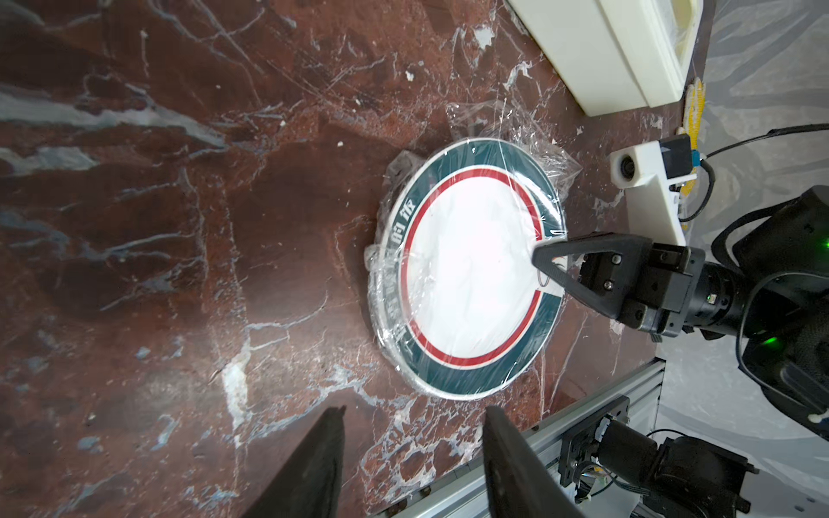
- Can you see if the plastic wrap at <464, 304> is left of the fingertips?
- No
- Determine if the end effector, advanced 60 mm along its pointing direction, would still be short of the plastic wrap at <464, 304>.
- Yes
